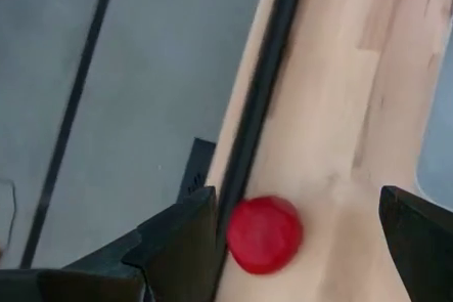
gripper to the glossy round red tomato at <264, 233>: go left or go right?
left
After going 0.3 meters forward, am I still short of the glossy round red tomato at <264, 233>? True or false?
false
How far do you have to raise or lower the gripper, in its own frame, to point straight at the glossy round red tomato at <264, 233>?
0.098 meters down
